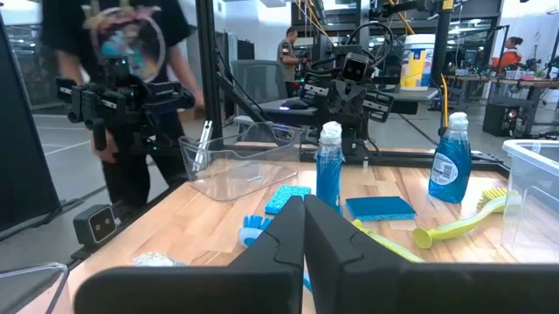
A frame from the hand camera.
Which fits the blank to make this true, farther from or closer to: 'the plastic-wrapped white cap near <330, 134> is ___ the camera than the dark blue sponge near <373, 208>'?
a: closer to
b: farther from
a: closer to

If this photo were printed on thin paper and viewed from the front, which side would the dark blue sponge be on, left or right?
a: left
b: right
b: right

